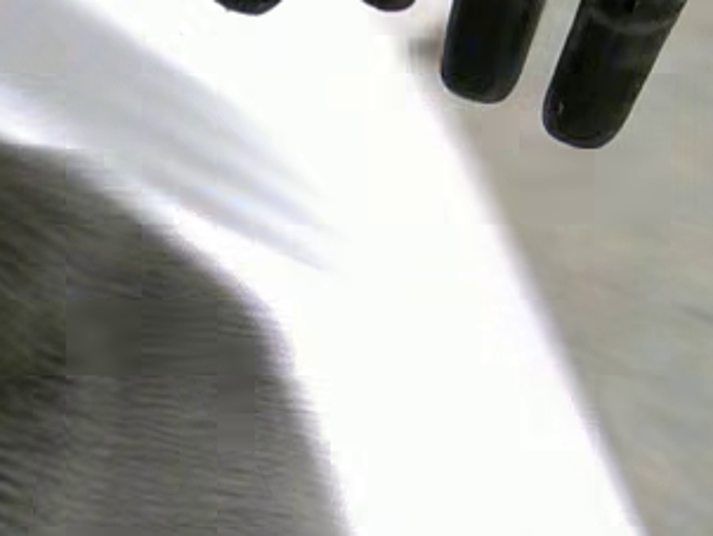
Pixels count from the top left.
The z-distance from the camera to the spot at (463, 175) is 79.8cm.
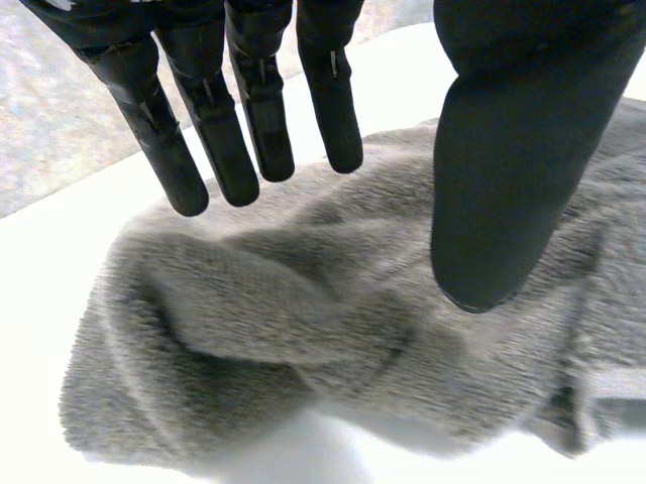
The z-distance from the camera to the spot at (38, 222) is 53.2cm.
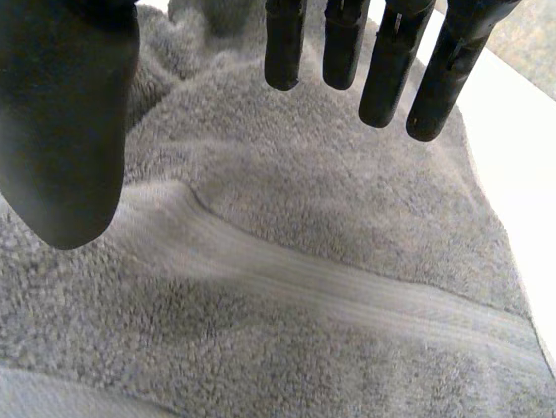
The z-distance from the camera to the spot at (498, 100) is 56.7cm.
